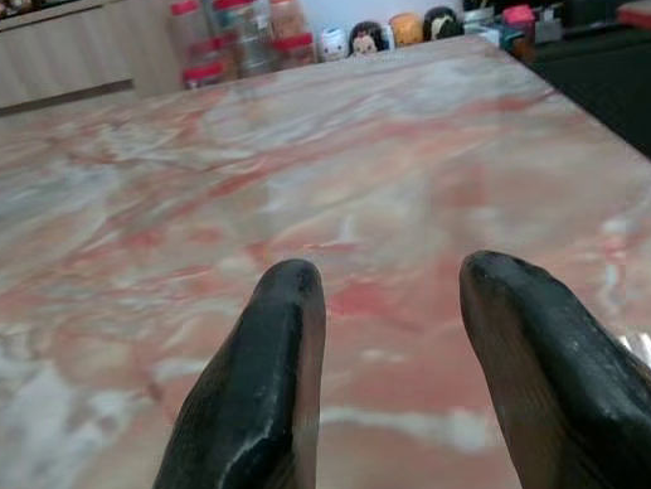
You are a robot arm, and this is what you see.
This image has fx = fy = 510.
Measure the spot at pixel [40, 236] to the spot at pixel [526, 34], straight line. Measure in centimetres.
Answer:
about 115.5 centimetres
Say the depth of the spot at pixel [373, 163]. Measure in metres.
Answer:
about 0.369 metres
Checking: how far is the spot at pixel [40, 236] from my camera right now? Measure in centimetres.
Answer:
about 39.5 centimetres
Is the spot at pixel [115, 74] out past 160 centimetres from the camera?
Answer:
no
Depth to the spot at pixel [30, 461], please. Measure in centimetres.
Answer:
about 19.7 centimetres
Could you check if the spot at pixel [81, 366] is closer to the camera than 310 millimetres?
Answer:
yes
